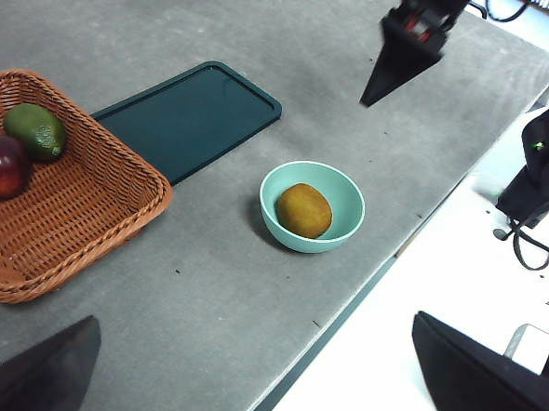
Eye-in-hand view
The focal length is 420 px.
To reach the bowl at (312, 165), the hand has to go right.
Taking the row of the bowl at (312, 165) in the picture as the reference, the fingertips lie below it.
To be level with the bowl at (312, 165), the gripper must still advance 16 inches.
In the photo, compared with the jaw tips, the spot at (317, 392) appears lower.
